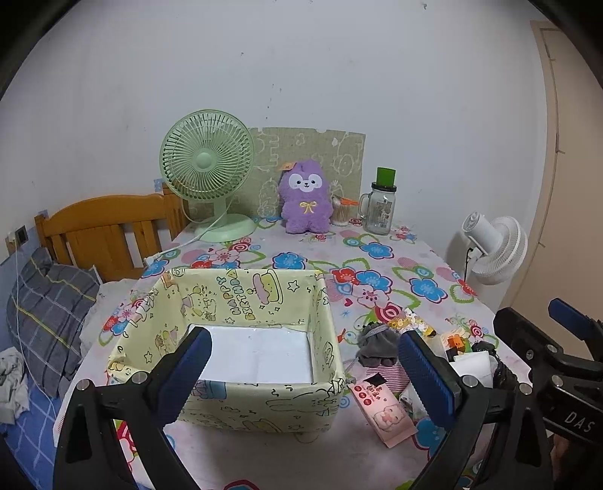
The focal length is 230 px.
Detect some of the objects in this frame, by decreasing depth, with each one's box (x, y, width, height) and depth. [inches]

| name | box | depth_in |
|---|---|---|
| cotton swab container | [331, 196, 28, 30] | 25.8 |
| glass mug jar | [359, 182, 37, 53] | 24.2 |
| purple plush toy | [279, 159, 54, 75] | 23.7 |
| green desk fan | [160, 110, 96, 133] | 16.4 |
| gray cloth | [357, 322, 42, 45] | 10.3 |
| pink tissue packet | [348, 380, 69, 68] | 7.6 |

